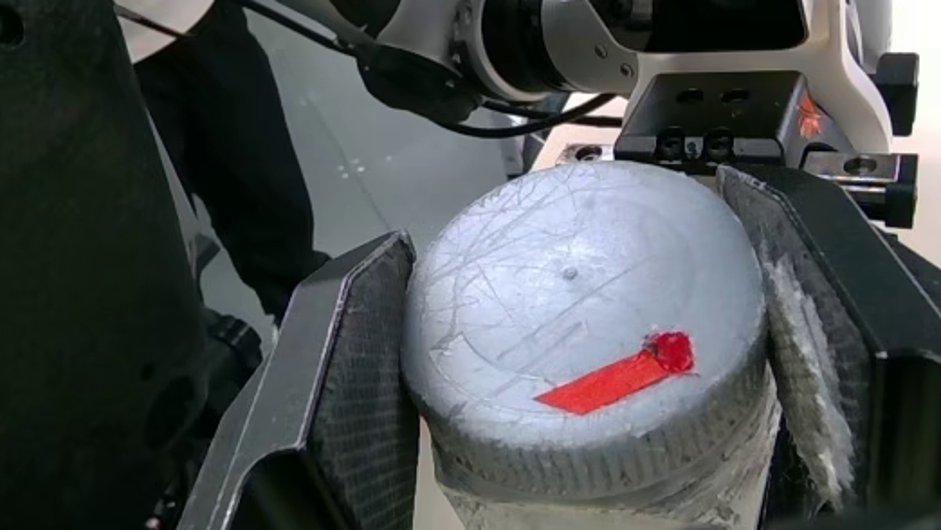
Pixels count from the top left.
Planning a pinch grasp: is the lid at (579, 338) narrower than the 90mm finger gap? yes
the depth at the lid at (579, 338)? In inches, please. 3.1in
